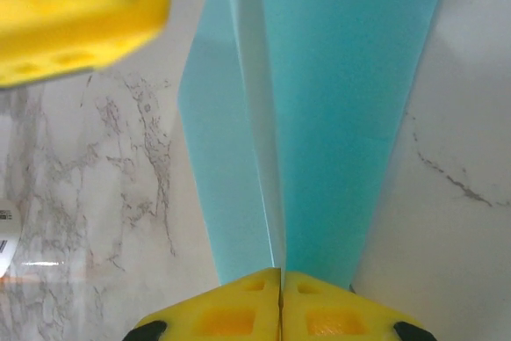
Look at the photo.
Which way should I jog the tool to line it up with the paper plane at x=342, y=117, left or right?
right
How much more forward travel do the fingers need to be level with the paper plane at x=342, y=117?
0.8 in
